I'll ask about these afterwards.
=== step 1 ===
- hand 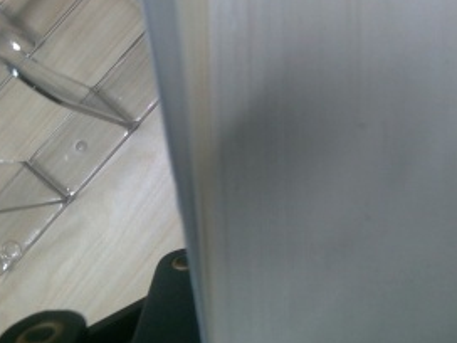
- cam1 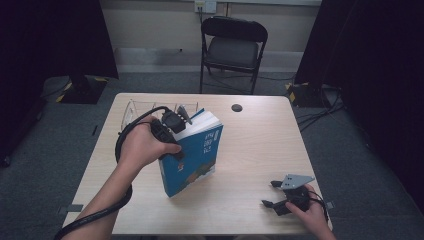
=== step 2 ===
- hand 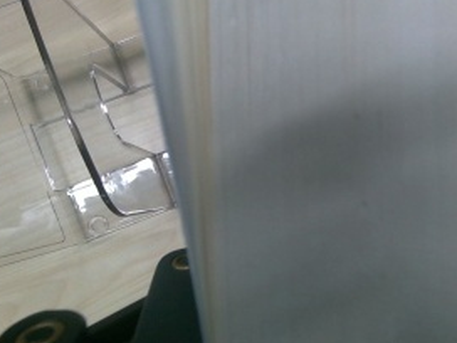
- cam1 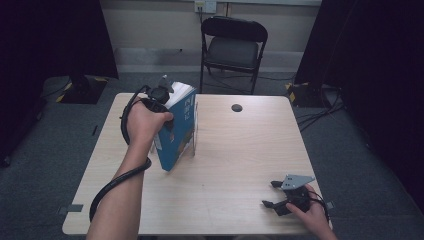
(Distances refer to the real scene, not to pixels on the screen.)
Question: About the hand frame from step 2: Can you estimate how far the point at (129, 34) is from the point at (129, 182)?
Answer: 12.1 cm.

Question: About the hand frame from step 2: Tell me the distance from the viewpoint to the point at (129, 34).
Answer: 31.4 cm.

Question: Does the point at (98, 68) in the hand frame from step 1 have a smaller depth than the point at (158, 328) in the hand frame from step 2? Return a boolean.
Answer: False

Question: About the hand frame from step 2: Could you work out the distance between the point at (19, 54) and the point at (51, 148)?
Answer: 8.0 cm.

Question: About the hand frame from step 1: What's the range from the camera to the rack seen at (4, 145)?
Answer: 32.1 cm.

